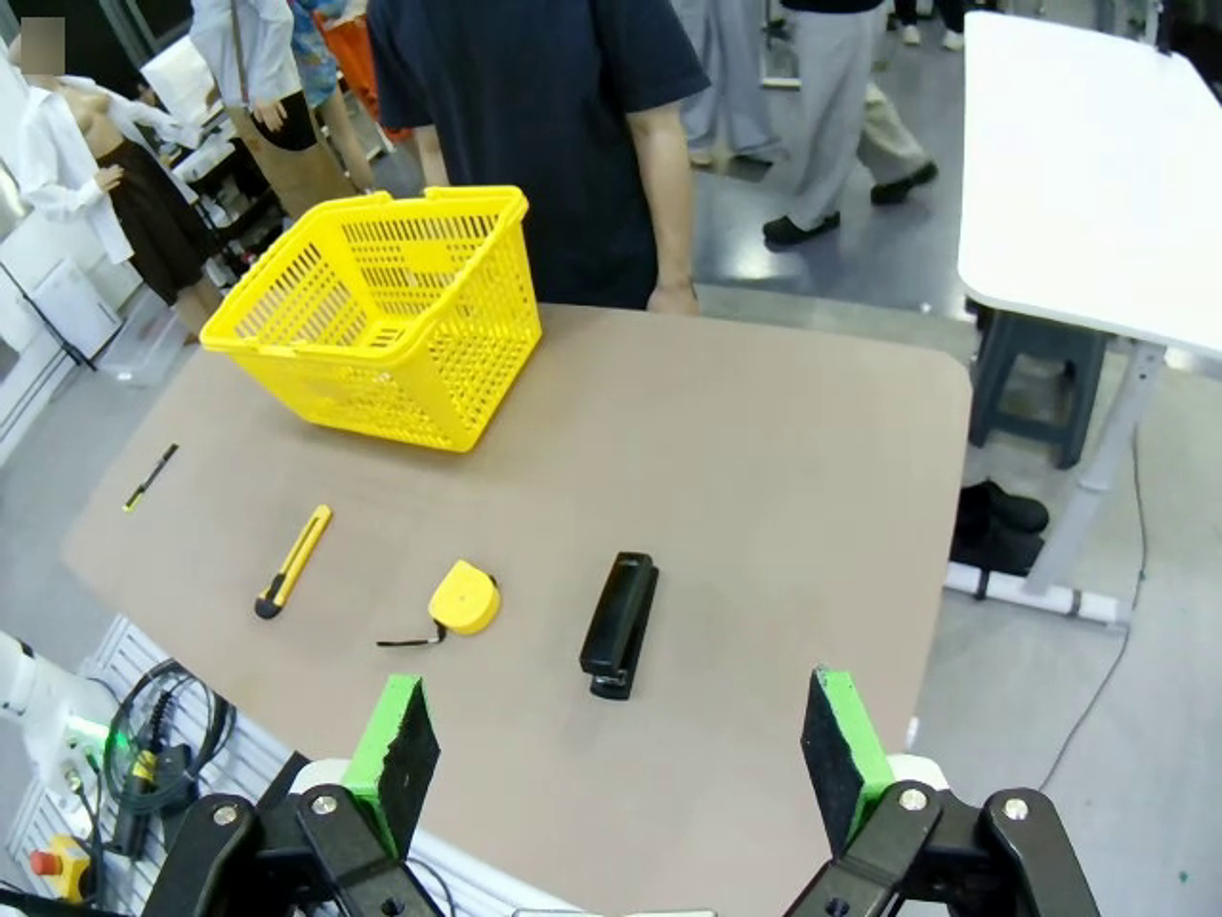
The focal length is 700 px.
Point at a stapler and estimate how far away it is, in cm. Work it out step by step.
Pixel: (619, 623)
Edge pixels: (599, 697), (634, 552)
Size in pixels = √((634 - 599)² + (697 - 552)²) = 149 px
Actual size ≈ 12.1 cm
Distance = focal length × actual size / size in pixels = 700 × 12.1 / 149 = 56.8 cm
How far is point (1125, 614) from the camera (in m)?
1.235
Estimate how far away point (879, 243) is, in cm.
216.6
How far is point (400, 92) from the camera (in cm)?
84.1
